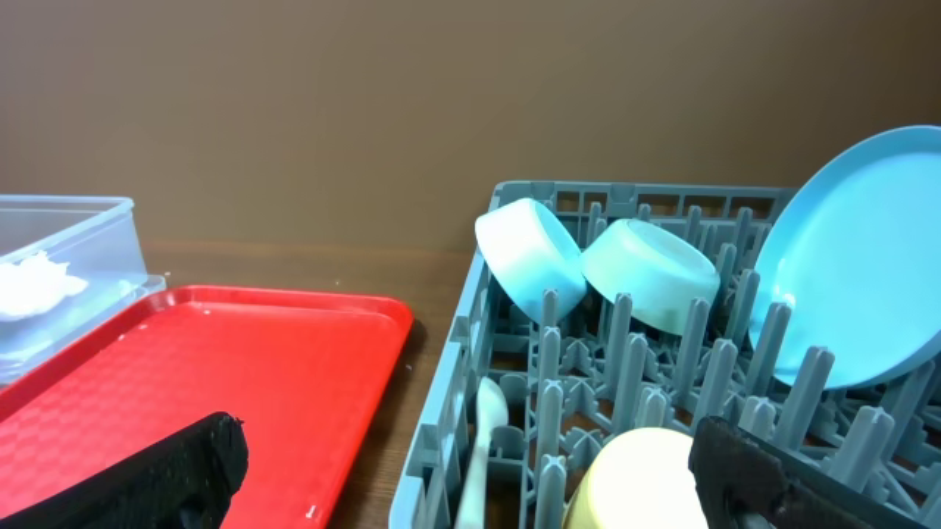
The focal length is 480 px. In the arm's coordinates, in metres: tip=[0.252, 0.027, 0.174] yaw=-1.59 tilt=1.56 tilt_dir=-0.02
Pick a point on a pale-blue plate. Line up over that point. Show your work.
Pale-blue plate: at (847, 265)
Going straight down, the gripper lands: below the image
Offset right in the image ≈ 0.275 m
Offset up in the image ≈ 0.240 m
Image right, in the arm's axes = (cos(yaw), sin(yaw)) = (cos(-1.59), sin(-1.59)) = (-0.019, -1.000)
Image up, in the arm's axes = (-sin(yaw), cos(yaw)) = (1.000, -0.019)
Move = offset right * image right + offset up * image up = 0.275 * (-0.019, -1.000) + 0.240 * (1.000, -0.019) = (0.235, -0.280) m
New position = tip + move = (0.252, 0.027) + (0.235, -0.280) = (0.487, -0.253) m
Length of the move = sqrt(0.235^2 + (-0.280)^2) = 0.366 m
Lined up before the move (within 0.02 m)? 0.366 >= 0.02, so no
